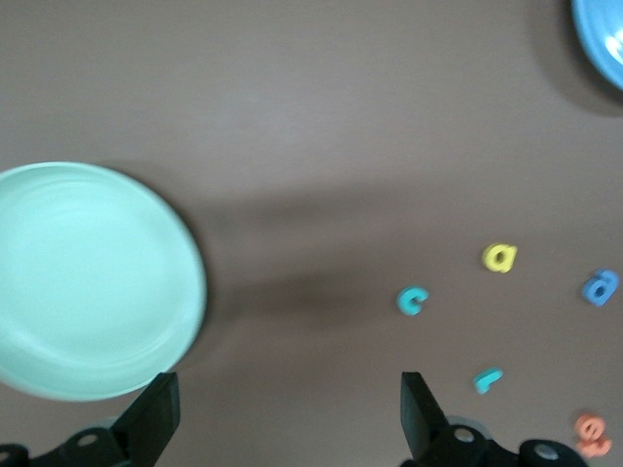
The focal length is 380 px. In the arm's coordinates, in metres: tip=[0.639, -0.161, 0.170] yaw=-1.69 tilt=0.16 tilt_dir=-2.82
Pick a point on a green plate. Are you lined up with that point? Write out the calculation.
Green plate: pixel (87, 282)
Where the gripper would land: (288, 261)
Error right in the picture ≈ -0.171 m
Error up in the picture ≈ -0.008 m
Picture right, in the arm's axes = (cos(yaw), sin(yaw)) = (cos(-1.69), sin(-1.69)) = (-0.119, -0.993)
Picture up, in the arm's axes = (-sin(yaw), cos(yaw)) = (0.993, -0.119)
Move = error right × picture right + error up × picture up = -0.171 × (-0.119, -0.993) + (-0.008) × (0.993, -0.119) = (0.012, 0.171) m
New position = tip + move = (0.639, -0.161) + (0.012, 0.171) = (0.651, 0.010) m
Length of the move = √(0.012² + 0.171²) = 0.171 m
Lined up (within 0.02 m)? 0.171 ≥ 0.02, so no
